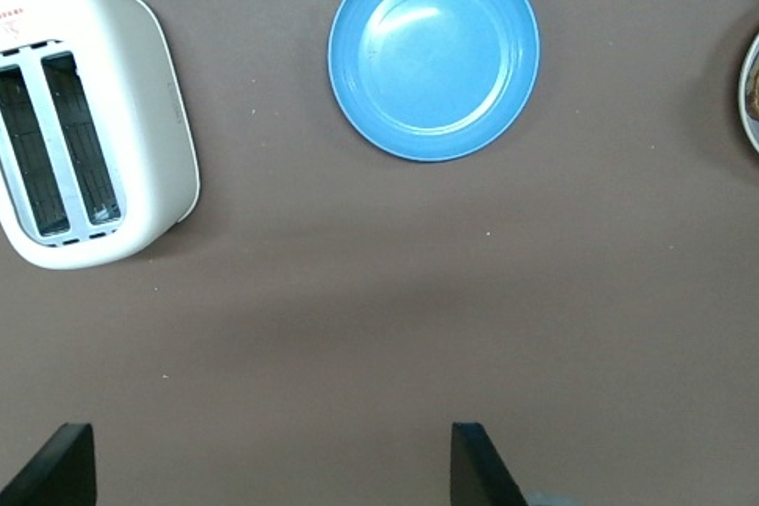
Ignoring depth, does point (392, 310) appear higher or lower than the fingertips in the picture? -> In the picture, point (392, 310) appears higher than the fingertips.
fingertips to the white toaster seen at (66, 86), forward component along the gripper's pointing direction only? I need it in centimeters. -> The axial distance from the jaws to the white toaster seen at (66, 86) is 32.4 cm.
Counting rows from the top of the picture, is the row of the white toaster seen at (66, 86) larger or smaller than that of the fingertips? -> The row number is smaller for the white toaster seen at (66, 86).
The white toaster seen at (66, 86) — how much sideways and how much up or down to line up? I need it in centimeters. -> To point right at the white toaster seen at (66, 86), I need to shift 18.5 cm to the left and 12.9 cm up.
